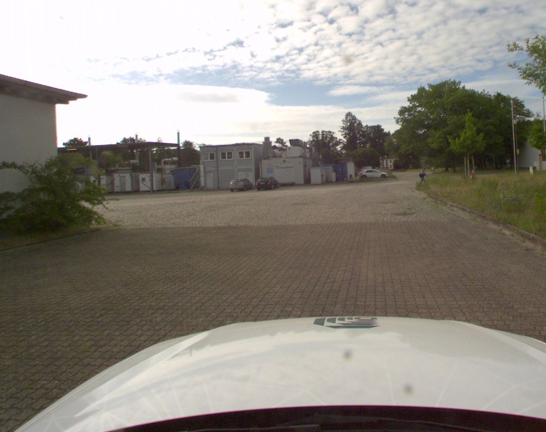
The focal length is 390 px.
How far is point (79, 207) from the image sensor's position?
12270 mm

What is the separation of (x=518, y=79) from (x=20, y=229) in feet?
40.4

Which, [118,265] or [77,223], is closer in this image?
[118,265]

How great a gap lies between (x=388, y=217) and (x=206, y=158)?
4624 centimetres

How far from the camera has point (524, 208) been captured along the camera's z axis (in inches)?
344

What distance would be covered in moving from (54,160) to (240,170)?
40.6 m

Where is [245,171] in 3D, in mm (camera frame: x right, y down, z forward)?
(-3167, -5916, 52773)

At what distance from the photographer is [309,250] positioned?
7557mm

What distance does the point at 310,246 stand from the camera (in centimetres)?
797

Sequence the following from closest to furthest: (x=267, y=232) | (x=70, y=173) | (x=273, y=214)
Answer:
(x=267, y=232) → (x=70, y=173) → (x=273, y=214)

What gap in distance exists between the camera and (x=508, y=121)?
184 ft

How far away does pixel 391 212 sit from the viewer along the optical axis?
1302cm

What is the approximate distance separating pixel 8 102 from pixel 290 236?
27.9 feet

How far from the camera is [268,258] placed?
23.5 ft

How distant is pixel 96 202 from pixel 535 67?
459 inches

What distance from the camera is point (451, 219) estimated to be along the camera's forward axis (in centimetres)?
1034

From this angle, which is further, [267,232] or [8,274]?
[267,232]

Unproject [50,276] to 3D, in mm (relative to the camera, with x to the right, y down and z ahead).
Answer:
(-3445, 896, 7115)

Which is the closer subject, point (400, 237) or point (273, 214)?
point (400, 237)

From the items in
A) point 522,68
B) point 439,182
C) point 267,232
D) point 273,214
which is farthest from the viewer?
point 439,182

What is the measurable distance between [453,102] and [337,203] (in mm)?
51417

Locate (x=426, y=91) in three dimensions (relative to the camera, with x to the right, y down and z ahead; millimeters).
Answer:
(28895, -22790, 67084)

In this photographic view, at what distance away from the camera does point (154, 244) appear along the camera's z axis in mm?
9699
